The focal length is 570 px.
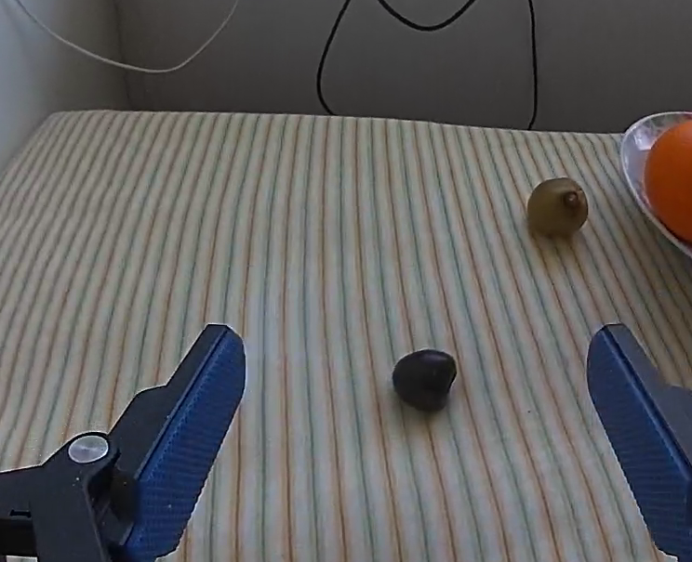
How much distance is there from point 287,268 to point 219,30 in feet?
1.061

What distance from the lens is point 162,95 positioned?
0.544 m

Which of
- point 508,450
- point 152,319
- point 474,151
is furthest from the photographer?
point 474,151

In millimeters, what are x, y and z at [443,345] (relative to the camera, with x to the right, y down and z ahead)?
(42, 29, 249)

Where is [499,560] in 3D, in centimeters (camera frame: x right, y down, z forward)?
(5.0, 10.1, 18.1)

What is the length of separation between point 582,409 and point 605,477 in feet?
0.113

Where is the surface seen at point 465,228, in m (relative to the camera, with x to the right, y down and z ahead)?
(0.063, -0.027, 0.296)

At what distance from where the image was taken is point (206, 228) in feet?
0.956

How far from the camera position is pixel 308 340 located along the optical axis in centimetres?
24.9

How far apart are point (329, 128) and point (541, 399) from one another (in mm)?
216

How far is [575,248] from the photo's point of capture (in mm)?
289

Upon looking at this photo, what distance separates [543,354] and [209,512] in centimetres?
15.5

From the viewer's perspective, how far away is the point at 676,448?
0.241 ft

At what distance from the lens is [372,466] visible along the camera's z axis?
20.8 cm

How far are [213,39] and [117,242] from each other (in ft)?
0.981

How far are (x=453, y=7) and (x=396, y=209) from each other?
0.281m

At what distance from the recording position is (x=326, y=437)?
0.218 metres

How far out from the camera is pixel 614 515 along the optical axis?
0.617 feet

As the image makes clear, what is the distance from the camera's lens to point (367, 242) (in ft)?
0.951

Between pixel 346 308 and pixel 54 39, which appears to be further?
pixel 54 39

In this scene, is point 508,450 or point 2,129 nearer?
point 508,450

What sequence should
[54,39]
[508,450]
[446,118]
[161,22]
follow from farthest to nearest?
[446,118] > [161,22] > [54,39] > [508,450]

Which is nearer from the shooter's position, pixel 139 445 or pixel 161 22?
pixel 139 445
